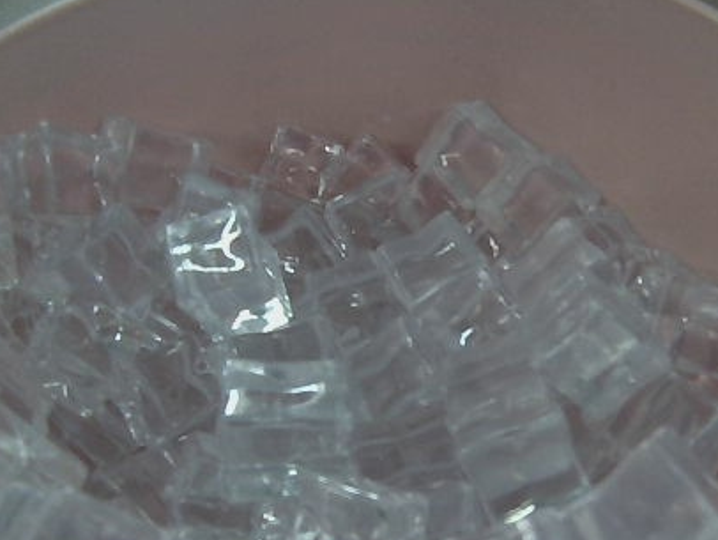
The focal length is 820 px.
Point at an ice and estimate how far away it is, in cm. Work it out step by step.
Location: (225, 266)
Edge pixels: (213, 213), (240, 332)
Size in the image = √((240 − 213)² + (332 − 213)²) = 122 px
True size ≈ 2.8 cm
Depth = focal length × true size ÷ size in the image = 820 × 2.8 ÷ 122 = 18.8 cm
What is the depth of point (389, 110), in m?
0.241
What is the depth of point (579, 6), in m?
0.211
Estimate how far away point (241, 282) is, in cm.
18.8
